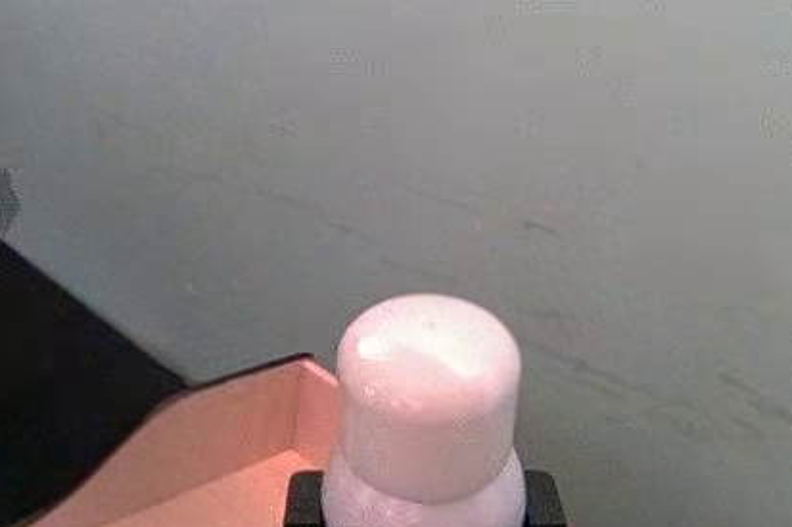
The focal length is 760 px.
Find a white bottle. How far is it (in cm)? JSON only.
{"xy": [422, 481], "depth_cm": 12.8}
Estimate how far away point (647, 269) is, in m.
0.338
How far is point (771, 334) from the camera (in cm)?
30.8
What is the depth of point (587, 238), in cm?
35.5
